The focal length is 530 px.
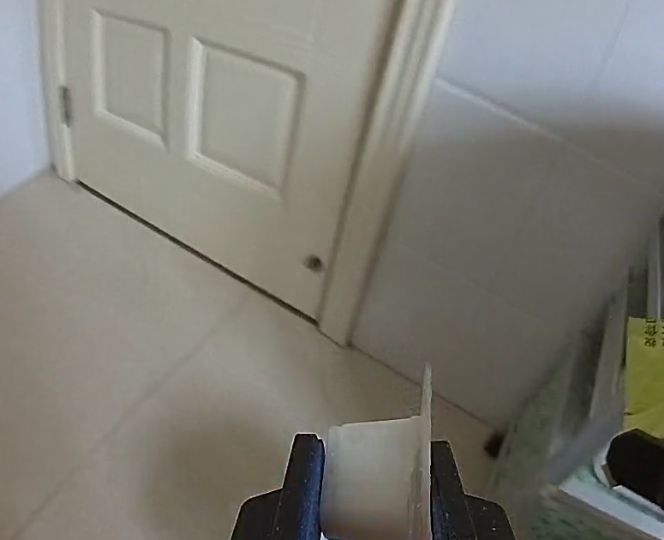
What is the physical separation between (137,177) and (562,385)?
106.1 centimetres

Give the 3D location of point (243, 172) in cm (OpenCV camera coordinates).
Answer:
(-17.8, -19.6, 108.3)

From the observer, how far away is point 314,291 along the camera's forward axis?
1.167m

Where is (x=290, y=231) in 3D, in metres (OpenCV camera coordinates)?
(-0.085, -0.077, 1.109)

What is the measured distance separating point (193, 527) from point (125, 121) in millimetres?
894

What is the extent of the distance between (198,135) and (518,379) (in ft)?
2.642

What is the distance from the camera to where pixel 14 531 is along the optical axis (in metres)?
0.740

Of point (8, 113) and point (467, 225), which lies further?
point (8, 113)

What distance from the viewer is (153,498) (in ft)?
2.780

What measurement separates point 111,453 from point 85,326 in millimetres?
304

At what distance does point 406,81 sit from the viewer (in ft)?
2.556

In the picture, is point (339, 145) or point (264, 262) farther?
point (264, 262)

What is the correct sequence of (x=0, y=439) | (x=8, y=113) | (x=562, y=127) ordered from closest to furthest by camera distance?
(x=562, y=127) < (x=0, y=439) < (x=8, y=113)

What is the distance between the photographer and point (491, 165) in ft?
2.598

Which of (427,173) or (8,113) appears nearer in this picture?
(427,173)

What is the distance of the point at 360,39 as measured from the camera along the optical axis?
0.794m

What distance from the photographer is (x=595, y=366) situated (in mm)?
710

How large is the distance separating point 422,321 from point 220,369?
40.8cm

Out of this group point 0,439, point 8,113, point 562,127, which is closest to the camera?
point 562,127

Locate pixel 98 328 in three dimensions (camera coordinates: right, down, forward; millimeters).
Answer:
(-491, 115, 1075)

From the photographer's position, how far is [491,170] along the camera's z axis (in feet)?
2.610

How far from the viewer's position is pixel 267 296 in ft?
4.002

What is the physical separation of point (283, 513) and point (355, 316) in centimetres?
104.6
